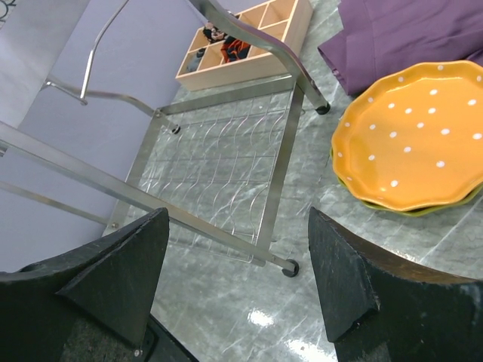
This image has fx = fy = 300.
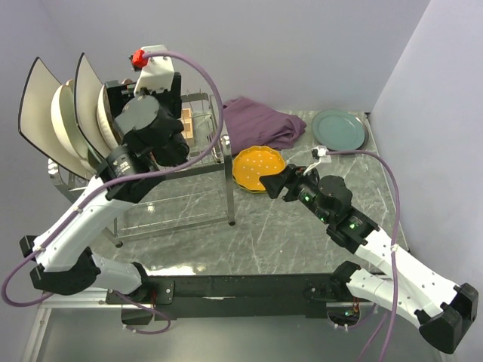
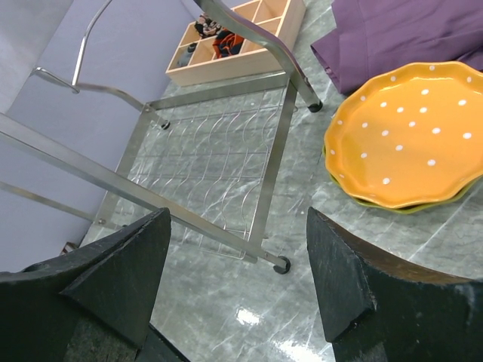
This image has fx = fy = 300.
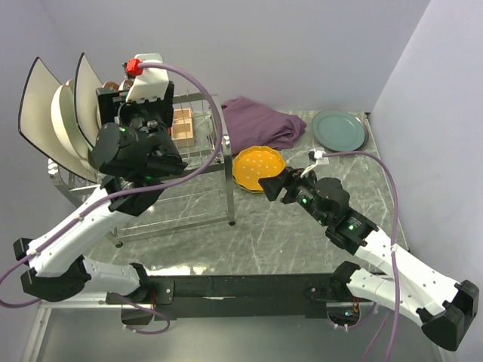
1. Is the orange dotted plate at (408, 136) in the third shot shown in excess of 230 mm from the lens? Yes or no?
Yes
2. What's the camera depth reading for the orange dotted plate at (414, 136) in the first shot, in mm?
353
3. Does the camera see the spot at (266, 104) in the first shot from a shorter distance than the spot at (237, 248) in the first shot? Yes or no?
No
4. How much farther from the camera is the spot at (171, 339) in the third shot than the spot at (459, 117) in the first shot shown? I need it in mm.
124
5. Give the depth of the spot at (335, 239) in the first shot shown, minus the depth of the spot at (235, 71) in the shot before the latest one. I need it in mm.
-514
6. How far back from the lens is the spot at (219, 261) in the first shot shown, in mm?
482
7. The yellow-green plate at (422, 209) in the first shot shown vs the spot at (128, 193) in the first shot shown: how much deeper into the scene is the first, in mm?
109
